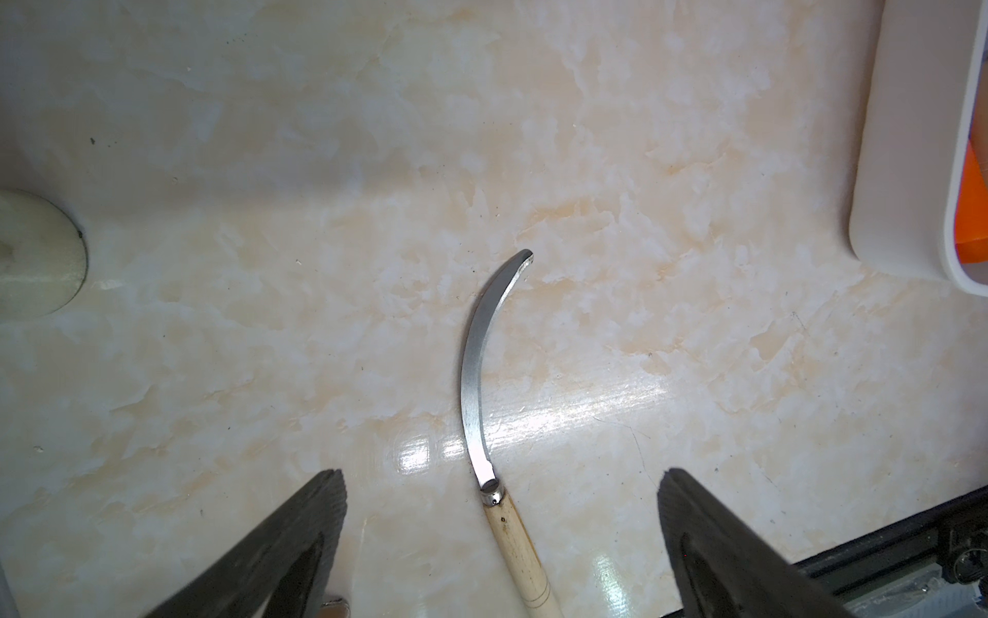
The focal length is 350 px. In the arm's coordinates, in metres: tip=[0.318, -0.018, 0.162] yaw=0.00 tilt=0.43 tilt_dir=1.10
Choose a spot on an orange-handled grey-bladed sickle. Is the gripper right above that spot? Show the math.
Orange-handled grey-bladed sickle: at (509, 531)
Going straight down, the gripper lands at: (454, 353)
Gap right in the image ≈ 0.035 m
Gap up in the image ≈ -0.117 m
Image right, in the arm's axes = (cos(yaw), sin(yaw)) = (cos(0.00), sin(0.00)) = (1.000, 0.000)
Image up, in the arm's axes = (-sin(yaw), cos(yaw)) = (0.000, 1.000)
Move = gap right × image right + gap up × image up = 0.035 × (1.000, 0.000) + (-0.117) × (0.000, 1.000) = (0.035, -0.117) m
Goal = tip + move = (0.318, -0.018) + (0.035, -0.117) = (0.353, -0.135) m
Length of the move = √(0.035² + (-0.117)²) = 0.122 m
Lined up (within 0.02 m)? 0.122 ≥ 0.02, so no
